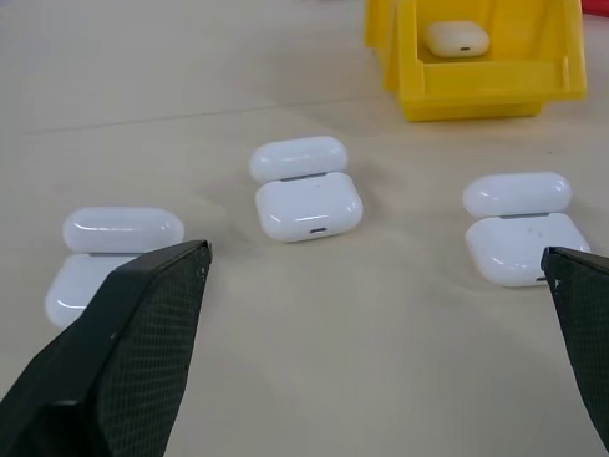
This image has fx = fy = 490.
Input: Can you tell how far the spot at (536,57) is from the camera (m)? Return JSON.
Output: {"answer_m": 0.34}
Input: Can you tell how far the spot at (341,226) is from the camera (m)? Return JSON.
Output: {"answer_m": 0.24}
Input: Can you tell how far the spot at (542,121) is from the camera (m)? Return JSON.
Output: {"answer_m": 0.34}
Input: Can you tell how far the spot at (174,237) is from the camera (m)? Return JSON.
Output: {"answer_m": 0.22}
